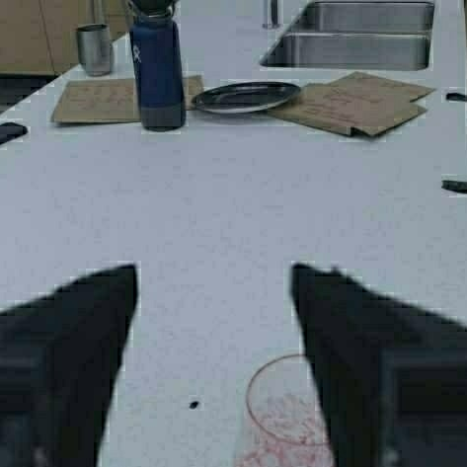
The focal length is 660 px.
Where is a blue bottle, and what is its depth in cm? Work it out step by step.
Pixel: (153, 32)
Endpoints: (134, 71), (180, 66)
Size in the image = √((180 − 134)² + (71 − 66)²) = 46 px
Actual size ≈ 8.1 cm
Distance = focal length × actual size ÷ size in the image = 660 × 8.1 ÷ 46 = 116.2 cm
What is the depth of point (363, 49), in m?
1.657
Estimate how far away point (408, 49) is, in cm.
162.5
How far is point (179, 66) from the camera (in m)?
1.151
